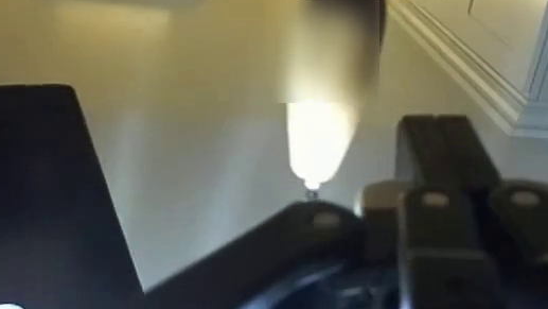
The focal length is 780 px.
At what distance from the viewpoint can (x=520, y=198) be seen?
0.426ft

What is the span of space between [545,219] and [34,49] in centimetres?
174.1

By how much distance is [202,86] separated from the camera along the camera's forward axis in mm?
1714

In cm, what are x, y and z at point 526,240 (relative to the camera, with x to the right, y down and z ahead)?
(3.8, 1.3, 11.8)

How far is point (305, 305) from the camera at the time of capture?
118mm

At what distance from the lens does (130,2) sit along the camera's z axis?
2.129m

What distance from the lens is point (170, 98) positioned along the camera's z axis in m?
1.645

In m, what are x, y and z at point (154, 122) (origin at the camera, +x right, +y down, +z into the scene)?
(-0.235, -0.064, 1.537)

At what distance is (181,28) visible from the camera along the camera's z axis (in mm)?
2011

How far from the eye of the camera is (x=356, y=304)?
0.125m

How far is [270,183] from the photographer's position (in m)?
1.405

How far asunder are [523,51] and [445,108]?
0.218 m

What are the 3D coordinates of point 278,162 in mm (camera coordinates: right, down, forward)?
(9, 15, 1471)

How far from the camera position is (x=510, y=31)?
179.1cm

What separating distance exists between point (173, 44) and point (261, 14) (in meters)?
0.395
